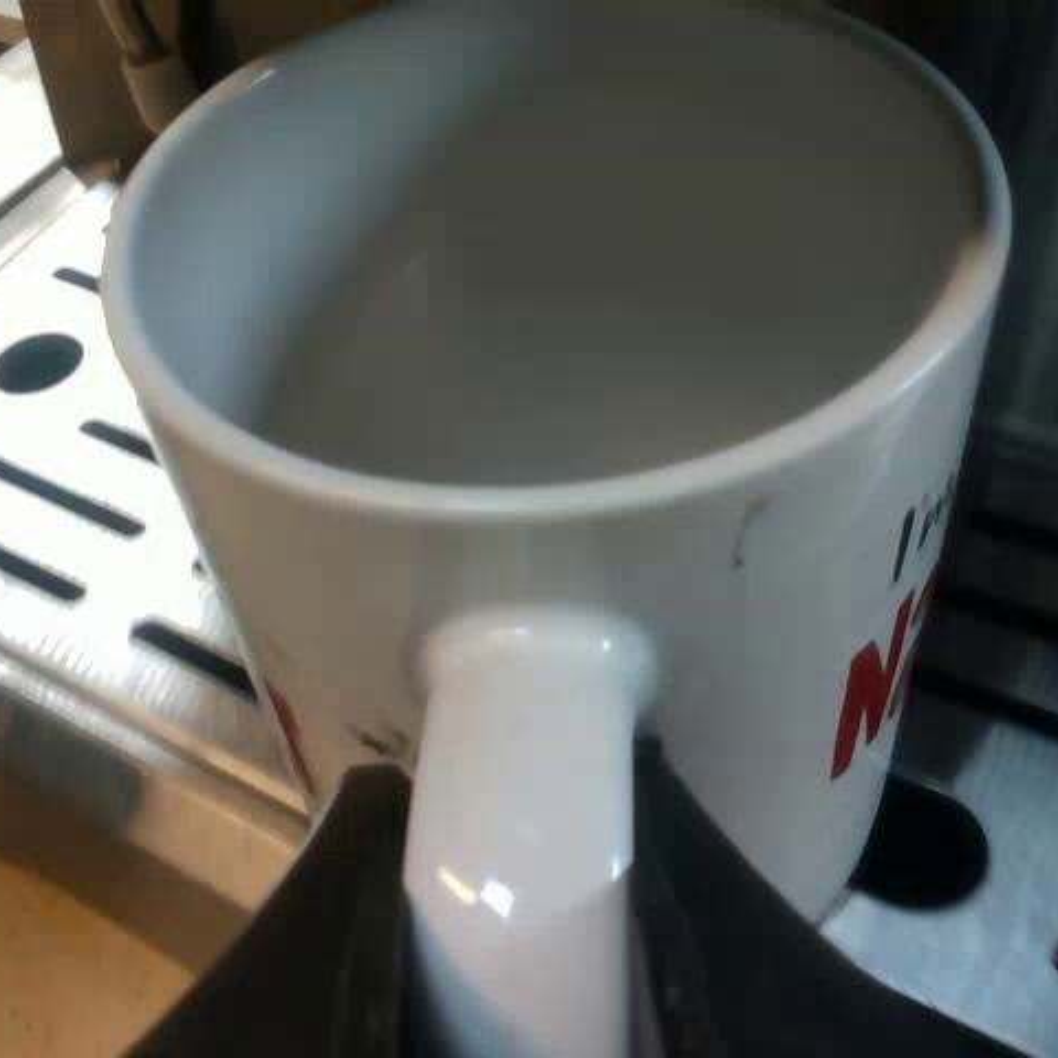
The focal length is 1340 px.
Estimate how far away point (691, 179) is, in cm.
16.1
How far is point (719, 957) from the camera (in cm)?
7.7
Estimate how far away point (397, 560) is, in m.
0.107
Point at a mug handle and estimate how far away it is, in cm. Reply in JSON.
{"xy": [519, 849], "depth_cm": 9.3}
